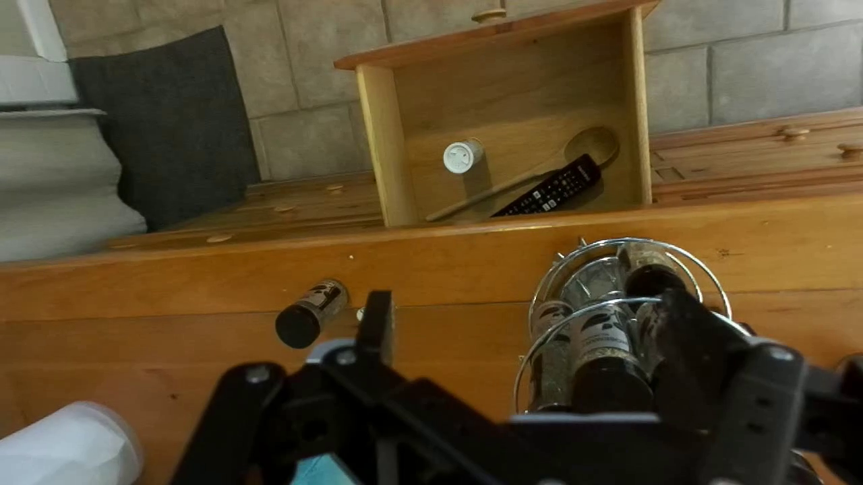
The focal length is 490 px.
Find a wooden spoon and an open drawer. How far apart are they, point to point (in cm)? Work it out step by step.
Wooden spoon: at (592, 145), depth: about 68.8 cm
Open drawer: at (505, 37), depth: about 58.1 cm
Gap in the image plane: about 17.3 cm
Depth gap = 68.8 - 58.1 = 10.7 cm
Total distance = sqrt(gap in the image plane^2 + depth gap^2) = sqrt(17.3^2 + 10.7^2) = 20.3 cm
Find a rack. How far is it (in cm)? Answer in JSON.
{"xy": [628, 240], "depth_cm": 46.4}
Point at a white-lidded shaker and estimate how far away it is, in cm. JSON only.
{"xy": [464, 155], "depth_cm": 65.4}
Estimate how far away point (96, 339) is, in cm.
71.5
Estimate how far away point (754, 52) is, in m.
1.13
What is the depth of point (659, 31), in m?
1.16
